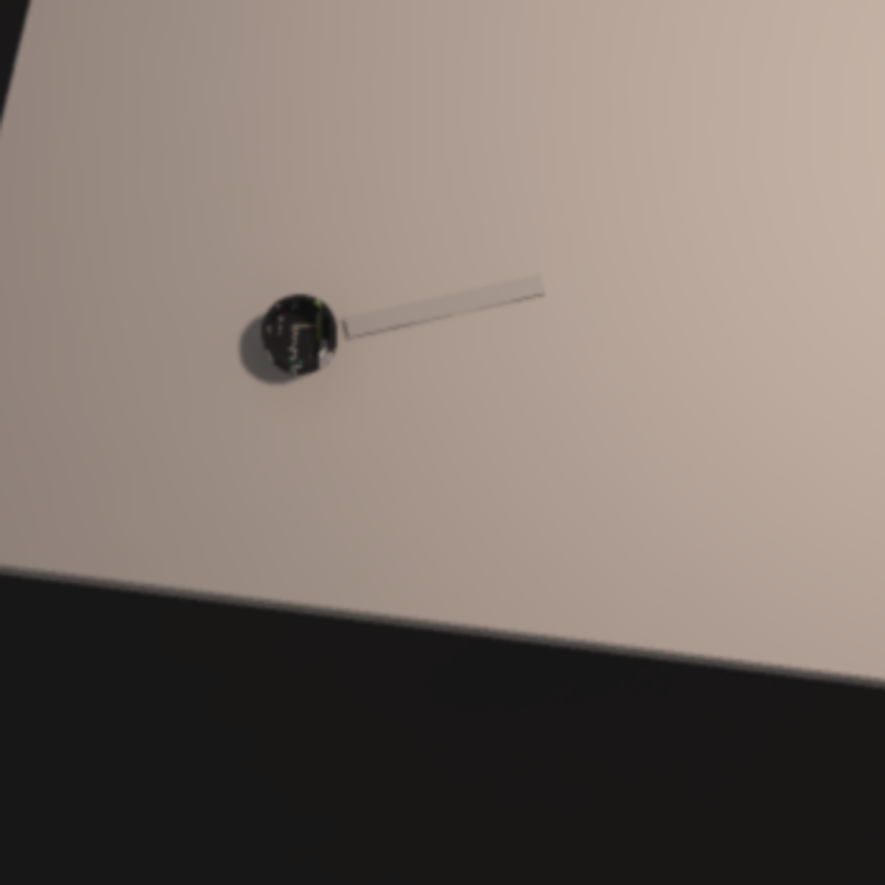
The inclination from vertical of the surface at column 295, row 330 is 90°.
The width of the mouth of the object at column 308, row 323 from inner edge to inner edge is 4.3 cm.
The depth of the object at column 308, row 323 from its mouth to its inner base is 1.7 cm.
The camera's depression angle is 75°.
